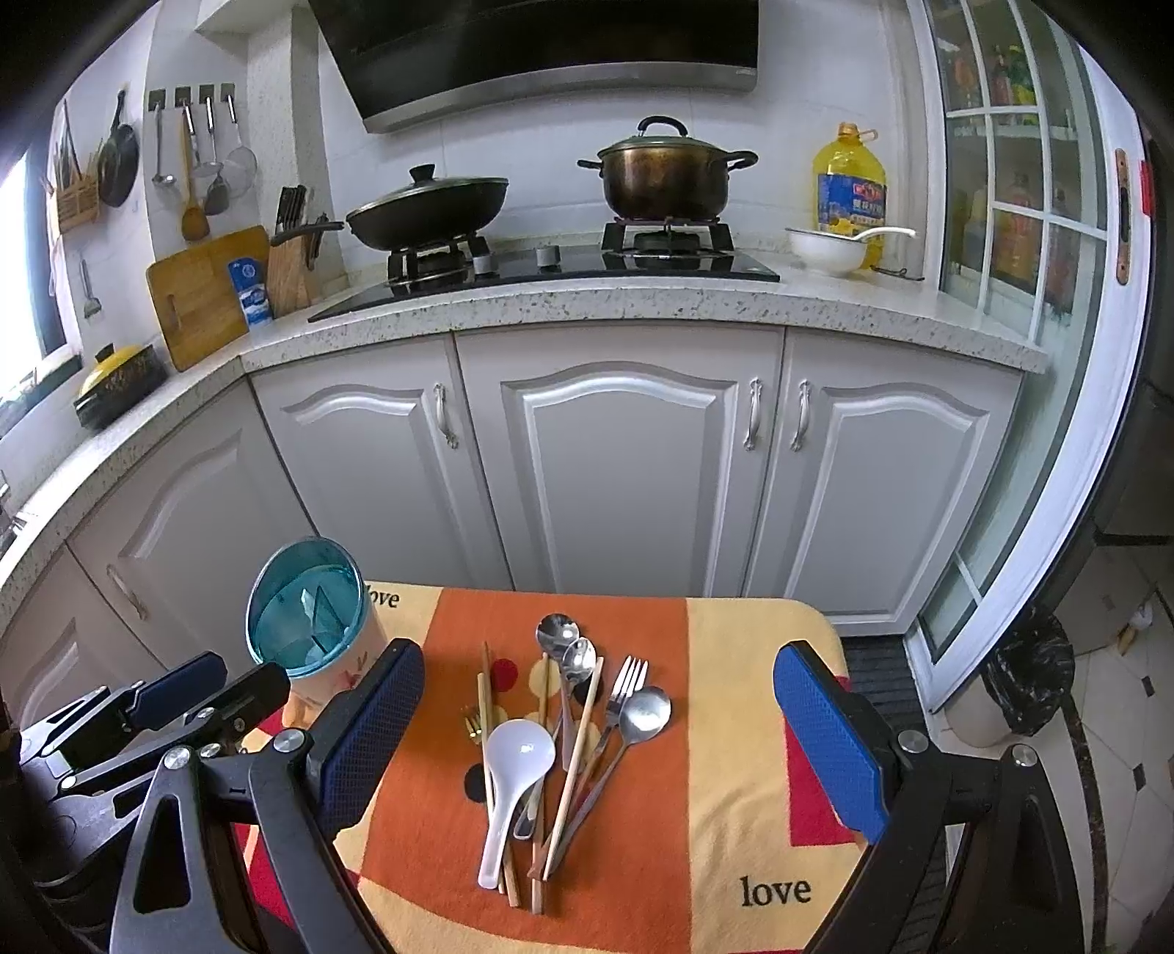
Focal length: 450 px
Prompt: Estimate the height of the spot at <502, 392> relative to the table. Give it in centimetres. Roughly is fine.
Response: 11

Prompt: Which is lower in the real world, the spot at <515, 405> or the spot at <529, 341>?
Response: spot at <515, 405>

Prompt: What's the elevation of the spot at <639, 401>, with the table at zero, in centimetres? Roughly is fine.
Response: 9

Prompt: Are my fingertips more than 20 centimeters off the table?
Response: yes

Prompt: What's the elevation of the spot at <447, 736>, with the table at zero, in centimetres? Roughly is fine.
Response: 0

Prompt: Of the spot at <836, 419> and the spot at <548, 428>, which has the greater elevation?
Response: spot at <836, 419>

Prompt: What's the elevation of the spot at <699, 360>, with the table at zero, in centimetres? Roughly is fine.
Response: 16

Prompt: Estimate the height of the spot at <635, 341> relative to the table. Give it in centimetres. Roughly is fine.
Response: 18

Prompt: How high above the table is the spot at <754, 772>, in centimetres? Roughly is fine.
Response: 0

